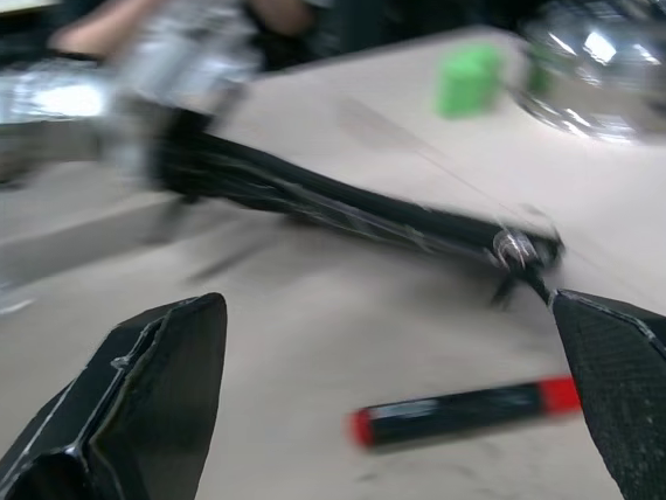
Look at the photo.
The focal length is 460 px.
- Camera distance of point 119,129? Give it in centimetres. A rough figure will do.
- Around 26 cm.
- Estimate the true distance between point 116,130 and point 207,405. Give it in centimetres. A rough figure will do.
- I get 22 cm.
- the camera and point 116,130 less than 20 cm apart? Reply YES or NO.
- NO.
